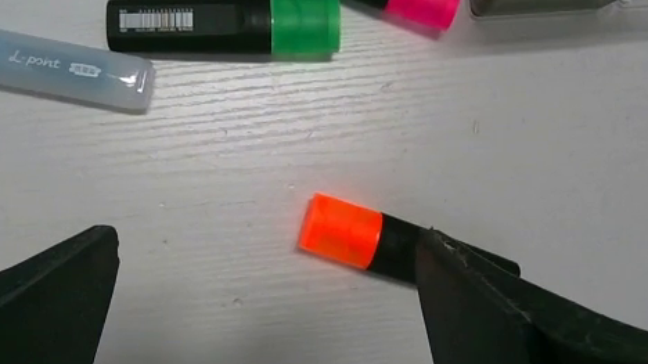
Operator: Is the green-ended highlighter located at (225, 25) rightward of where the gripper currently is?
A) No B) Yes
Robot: A
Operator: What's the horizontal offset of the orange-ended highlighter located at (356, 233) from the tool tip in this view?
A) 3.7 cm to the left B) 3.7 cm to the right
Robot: B
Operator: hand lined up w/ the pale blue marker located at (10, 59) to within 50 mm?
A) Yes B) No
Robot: B
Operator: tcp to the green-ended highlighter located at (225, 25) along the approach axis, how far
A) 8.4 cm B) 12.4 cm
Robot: B
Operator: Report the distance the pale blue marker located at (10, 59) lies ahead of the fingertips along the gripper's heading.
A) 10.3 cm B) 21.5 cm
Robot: A
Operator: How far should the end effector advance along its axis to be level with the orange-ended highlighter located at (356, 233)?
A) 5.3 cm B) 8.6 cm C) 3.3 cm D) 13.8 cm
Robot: A
